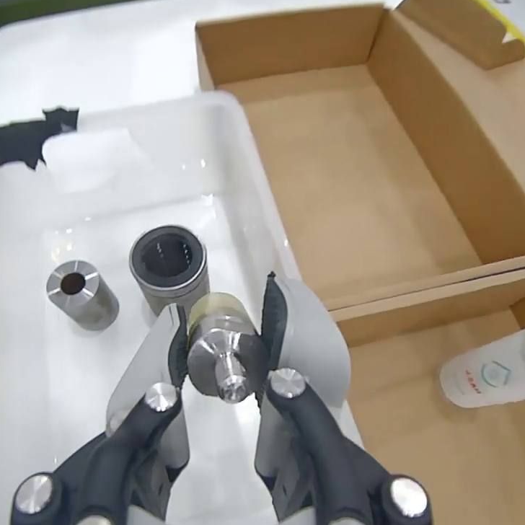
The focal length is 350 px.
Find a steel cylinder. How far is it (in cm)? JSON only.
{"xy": [83, 295], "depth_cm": 24.0}
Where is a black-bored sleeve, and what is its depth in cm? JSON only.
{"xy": [169, 265], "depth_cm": 26.4}
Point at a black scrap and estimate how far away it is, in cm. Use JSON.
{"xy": [29, 138], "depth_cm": 23.8}
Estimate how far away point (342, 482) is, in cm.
6.6
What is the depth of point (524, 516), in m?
0.230
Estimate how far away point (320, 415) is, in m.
0.081
